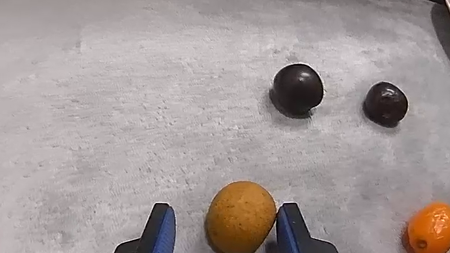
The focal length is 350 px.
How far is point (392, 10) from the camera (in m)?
0.247
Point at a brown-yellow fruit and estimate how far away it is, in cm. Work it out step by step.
Location: (241, 226)
Edges: (211, 201), (266, 238)
Span in the image = √((266 - 211)² + (238 - 201)²) = 66 px
True span ≈ 2.3 cm
Depth = focal length · true span / span in the image = 350 · 2.3 / 66 = 12.2 cm
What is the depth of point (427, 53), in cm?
22.0
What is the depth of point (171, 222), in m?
0.114
